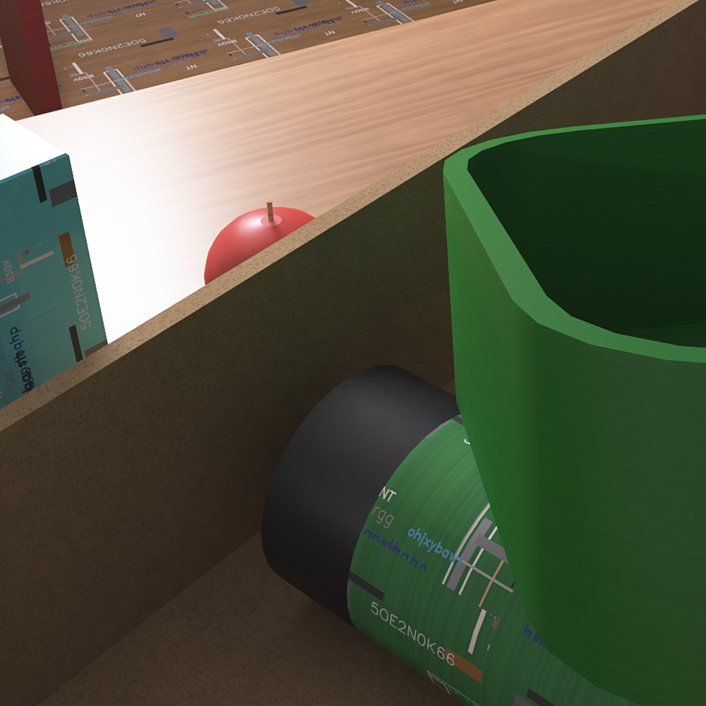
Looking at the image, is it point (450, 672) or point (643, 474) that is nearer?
point (643, 474)

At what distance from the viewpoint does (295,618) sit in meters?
0.46

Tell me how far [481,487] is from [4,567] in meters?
0.15

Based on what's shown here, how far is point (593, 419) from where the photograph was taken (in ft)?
0.82

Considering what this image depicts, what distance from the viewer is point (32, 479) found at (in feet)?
1.27

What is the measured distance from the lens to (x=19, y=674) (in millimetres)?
419

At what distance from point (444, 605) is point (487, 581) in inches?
0.66

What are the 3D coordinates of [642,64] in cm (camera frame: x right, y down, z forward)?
(13.5, -13.5, 58.1)

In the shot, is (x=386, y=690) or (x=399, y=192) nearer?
(x=386, y=690)

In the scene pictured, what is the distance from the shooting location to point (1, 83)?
9.576ft

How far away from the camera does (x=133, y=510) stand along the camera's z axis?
0.43 metres

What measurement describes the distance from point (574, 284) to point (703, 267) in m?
0.05

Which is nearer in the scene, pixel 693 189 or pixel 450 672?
pixel 450 672

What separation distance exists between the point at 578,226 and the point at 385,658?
0.17 meters

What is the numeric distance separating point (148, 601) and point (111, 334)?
185mm

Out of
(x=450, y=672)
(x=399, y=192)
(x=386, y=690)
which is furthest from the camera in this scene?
(x=399, y=192)

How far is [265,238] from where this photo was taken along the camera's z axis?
557mm

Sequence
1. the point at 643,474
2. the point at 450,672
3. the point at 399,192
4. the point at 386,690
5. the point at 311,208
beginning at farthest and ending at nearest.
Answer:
1. the point at 311,208
2. the point at 399,192
3. the point at 386,690
4. the point at 450,672
5. the point at 643,474

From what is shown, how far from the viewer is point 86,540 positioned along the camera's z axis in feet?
1.37

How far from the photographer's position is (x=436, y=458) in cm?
39.6

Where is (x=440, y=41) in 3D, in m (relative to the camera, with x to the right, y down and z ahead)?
(0.061, -0.215, 0.859)

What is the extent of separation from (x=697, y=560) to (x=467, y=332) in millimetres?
137

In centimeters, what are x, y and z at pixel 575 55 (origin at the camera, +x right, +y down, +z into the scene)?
(14.9, -19.9, 83.2)
